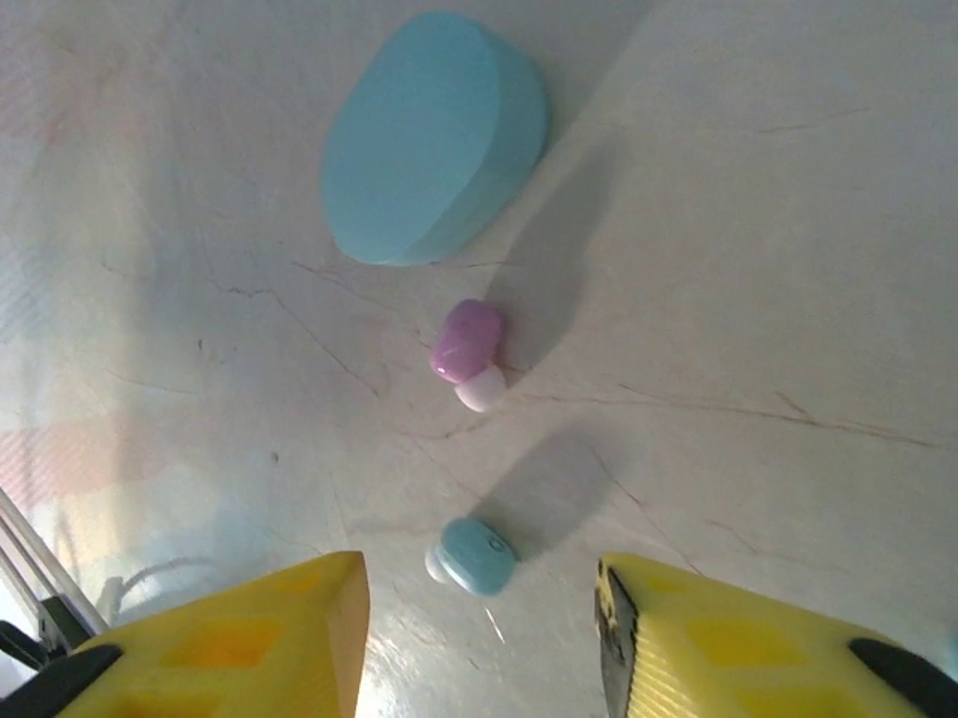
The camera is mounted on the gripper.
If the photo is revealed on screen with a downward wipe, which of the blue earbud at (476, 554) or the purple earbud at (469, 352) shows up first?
the purple earbud
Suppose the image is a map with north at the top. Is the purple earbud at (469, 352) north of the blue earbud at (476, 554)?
yes
